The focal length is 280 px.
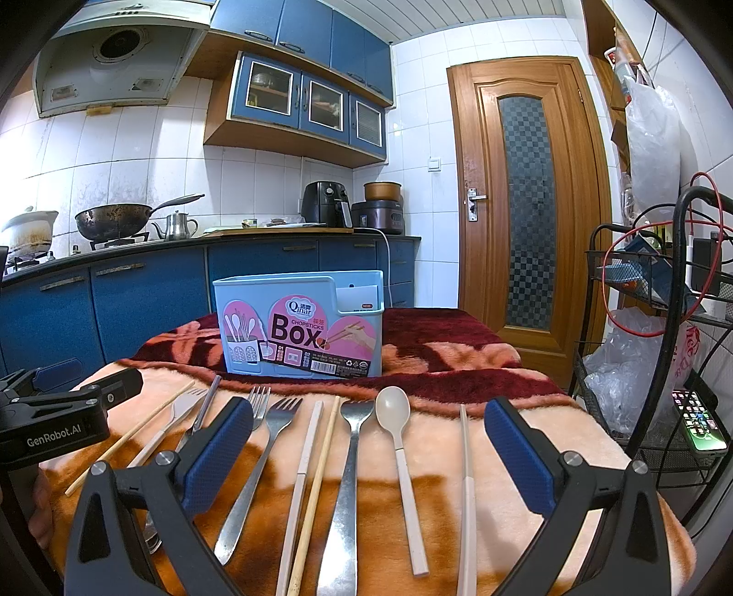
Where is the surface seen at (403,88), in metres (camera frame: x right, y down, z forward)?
(0.241, -1.543, 1.413)

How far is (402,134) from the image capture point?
152.5 centimetres

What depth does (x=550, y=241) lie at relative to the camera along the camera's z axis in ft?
3.769

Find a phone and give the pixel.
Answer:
(698, 419)

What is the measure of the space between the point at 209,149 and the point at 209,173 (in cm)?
13.5

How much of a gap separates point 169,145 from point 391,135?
1.345 meters

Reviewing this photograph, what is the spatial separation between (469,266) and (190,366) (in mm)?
1380

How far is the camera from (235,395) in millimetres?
241

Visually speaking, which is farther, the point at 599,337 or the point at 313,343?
the point at 599,337

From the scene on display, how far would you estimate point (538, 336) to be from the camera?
1.274 m

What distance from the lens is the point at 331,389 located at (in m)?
0.267

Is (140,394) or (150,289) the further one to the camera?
(150,289)

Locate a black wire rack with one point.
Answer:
[664, 348]

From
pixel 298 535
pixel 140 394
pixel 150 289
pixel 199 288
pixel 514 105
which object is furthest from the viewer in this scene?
pixel 514 105

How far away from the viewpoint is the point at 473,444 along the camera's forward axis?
0.176 metres

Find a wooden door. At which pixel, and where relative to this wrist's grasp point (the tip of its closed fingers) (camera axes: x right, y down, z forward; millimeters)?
(522,202), offset (785, -622, 1048)

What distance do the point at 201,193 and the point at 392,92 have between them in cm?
138.6

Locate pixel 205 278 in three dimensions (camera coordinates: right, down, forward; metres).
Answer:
(-0.493, -0.119, 0.747)

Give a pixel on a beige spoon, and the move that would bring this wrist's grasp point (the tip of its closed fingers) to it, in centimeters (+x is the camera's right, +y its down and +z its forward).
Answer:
[398,435], offset (2.0, 4.4, 5.2)

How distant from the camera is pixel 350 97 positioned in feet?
4.208

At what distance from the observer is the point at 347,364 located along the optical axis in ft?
0.952
